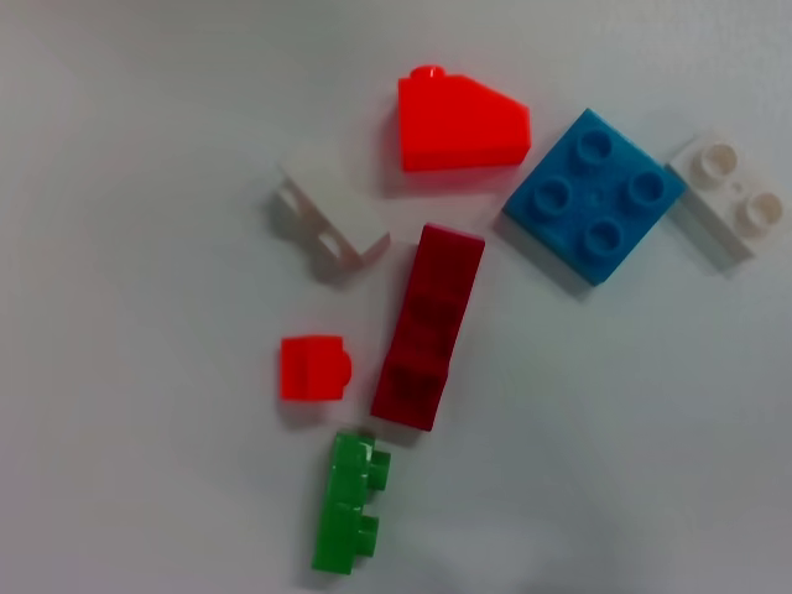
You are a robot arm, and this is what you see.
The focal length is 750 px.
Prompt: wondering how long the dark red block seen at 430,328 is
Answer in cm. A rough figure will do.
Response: 5 cm.

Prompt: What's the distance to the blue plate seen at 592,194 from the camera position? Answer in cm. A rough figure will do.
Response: 19 cm.

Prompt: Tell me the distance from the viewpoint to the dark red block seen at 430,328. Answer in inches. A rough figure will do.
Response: 7 in.

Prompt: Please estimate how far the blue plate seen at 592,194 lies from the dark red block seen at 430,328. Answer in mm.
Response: 52 mm.

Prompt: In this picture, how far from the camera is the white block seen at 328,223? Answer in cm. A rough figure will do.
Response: 18 cm.

